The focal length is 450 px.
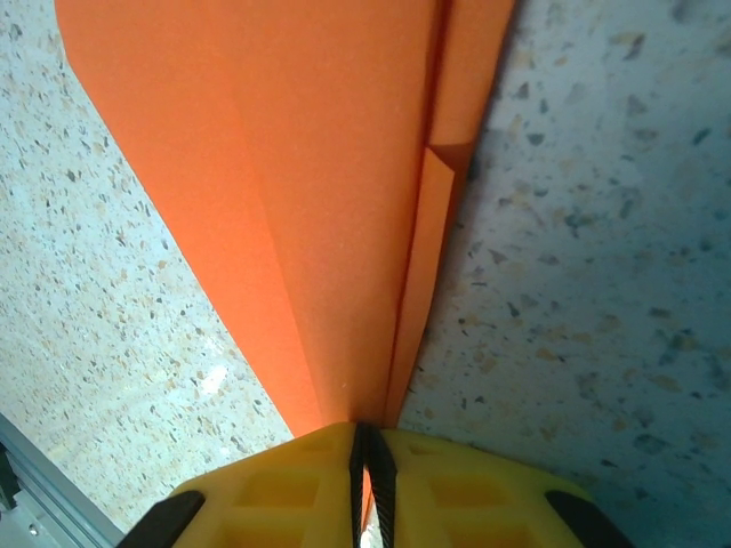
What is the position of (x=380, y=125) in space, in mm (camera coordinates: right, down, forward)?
(2, -22, 63)

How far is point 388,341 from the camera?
0.255 feet

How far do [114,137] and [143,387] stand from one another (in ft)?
0.28

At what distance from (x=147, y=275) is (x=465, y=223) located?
9.2cm

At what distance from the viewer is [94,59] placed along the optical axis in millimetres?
96

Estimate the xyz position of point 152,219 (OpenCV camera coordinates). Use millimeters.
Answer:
(-53, -15, 110)

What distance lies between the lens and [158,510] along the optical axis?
0.191 feet

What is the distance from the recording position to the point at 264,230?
0.286 feet

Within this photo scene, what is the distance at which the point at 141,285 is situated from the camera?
4.89 inches

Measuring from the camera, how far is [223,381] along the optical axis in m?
0.12

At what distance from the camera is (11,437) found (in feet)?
0.98

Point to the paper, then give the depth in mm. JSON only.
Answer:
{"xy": [308, 206], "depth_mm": 76}

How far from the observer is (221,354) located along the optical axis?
0.11 m

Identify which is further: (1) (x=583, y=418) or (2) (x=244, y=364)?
(2) (x=244, y=364)

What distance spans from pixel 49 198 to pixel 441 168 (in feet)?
0.43

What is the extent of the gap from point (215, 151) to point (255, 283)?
0.03 m

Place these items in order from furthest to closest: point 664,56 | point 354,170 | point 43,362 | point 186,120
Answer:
point 43,362
point 186,120
point 354,170
point 664,56

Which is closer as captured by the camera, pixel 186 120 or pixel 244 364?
pixel 186 120
